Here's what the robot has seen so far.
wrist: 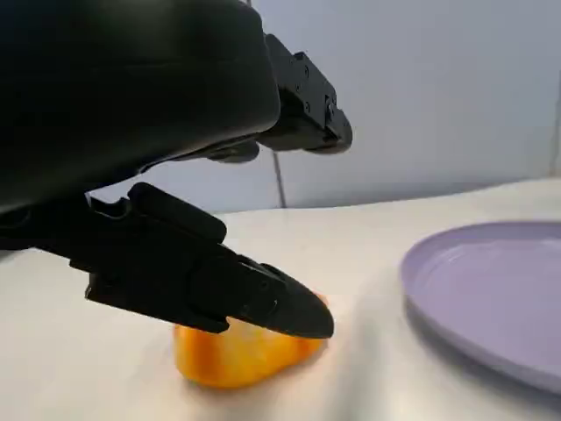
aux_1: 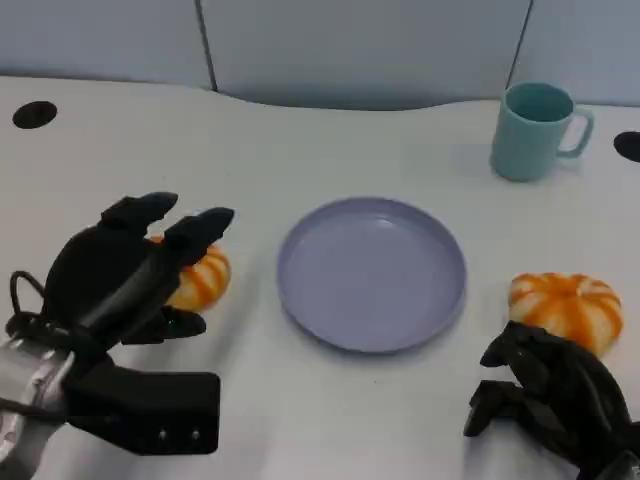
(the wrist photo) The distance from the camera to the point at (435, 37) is 43.6 cm.
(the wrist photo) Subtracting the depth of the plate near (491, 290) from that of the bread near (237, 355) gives -5.2 cm.
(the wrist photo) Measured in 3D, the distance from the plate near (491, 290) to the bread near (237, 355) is 19.2 cm.
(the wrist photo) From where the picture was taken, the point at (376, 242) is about 38.5 cm away.
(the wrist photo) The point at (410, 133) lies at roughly 48.9 cm from the camera.
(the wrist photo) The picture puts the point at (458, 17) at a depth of 42.3 cm.
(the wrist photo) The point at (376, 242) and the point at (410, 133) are 19.4 cm apart.
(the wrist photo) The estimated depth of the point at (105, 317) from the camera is 30.9 cm.
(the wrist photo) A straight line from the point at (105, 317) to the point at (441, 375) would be 27.6 cm long.
